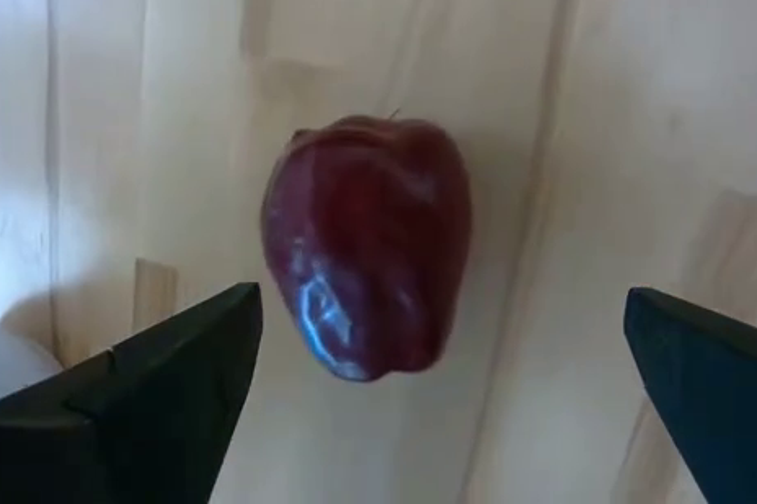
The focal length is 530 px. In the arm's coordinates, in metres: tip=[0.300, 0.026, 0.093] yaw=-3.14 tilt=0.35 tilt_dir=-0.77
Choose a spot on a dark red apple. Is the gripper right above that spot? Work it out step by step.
Dark red apple: pixel (364, 266)
Where the gripper would land: (486, 242)
Gap right in the image ≈ -0.027 m
Gap up in the image ≈ 0.001 m
Image right, in the arm's axes = (cos(yaw), sin(yaw)) = (cos(-3.14), sin(-3.14)) = (-1.000, -0.002)
Image up, in the arm's axes = (-sin(yaw), cos(yaw)) = (0.002, -1.000)
Move = gap right × image right + gap up × image up = -0.027 × (-1.000, -0.002) + 0.001 × (0.002, -1.000) = (0.027, -0.001) m
Target = tip + move = (0.300, 0.026) + (0.027, -0.001) = (0.327, 0.025) m
Distance to move = √(0.027² + (-0.001)²) = 0.027 m
Lined up (within 0.02 m)? 0.027 ≥ 0.02, so no
